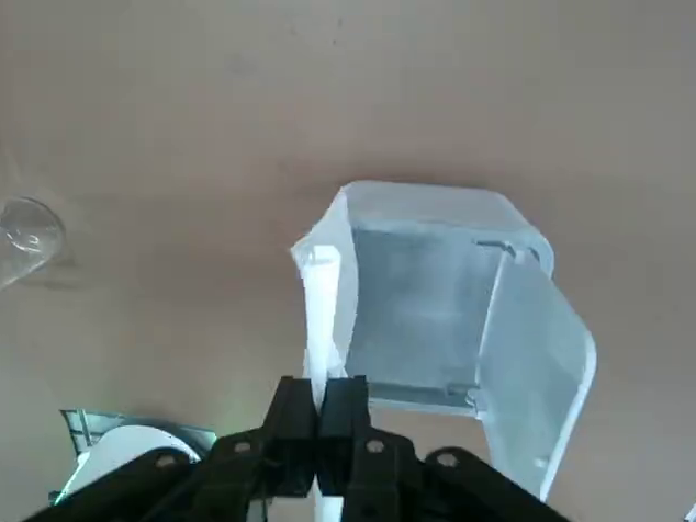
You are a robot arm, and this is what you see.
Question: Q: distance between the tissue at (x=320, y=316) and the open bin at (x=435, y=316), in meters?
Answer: 0.257 meters

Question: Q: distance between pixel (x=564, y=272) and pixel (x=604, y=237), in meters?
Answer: 0.044 meters

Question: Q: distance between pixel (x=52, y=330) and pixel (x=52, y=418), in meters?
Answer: 0.147 meters

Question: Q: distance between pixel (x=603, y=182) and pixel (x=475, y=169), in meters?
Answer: 0.106 meters

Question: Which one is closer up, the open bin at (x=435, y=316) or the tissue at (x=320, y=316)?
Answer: The tissue

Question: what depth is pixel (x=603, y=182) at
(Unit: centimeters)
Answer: 34.9 centimeters

